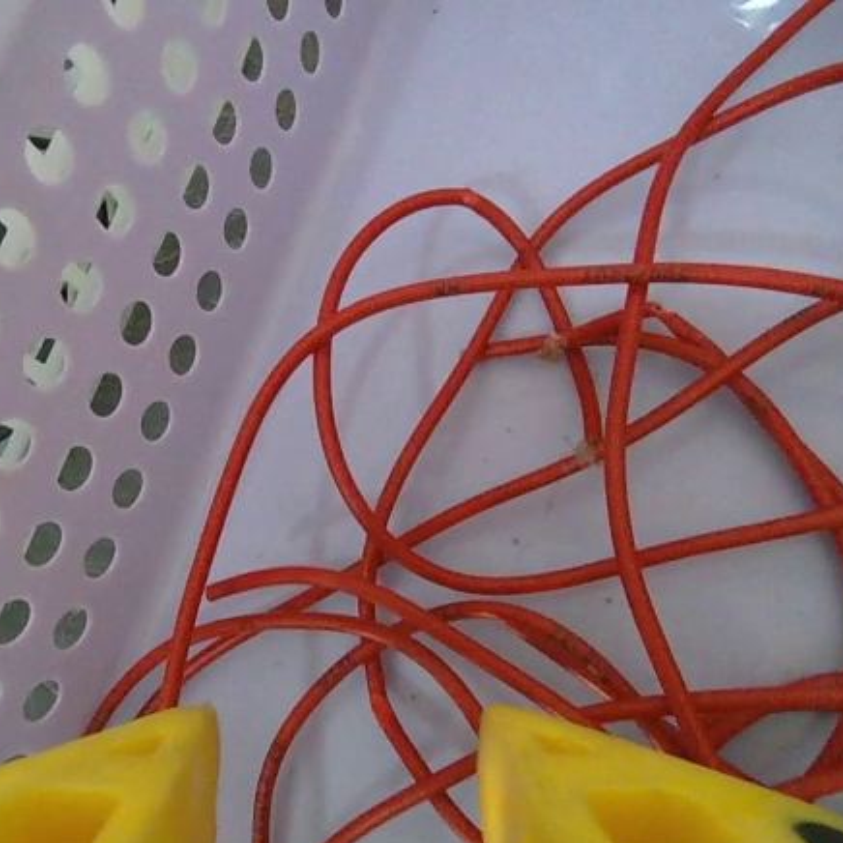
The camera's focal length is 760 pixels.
The distance from the gripper fingertips to the lilac basket at (10, 387) is what?
(A) 123 mm
(B) 75 mm
(B)
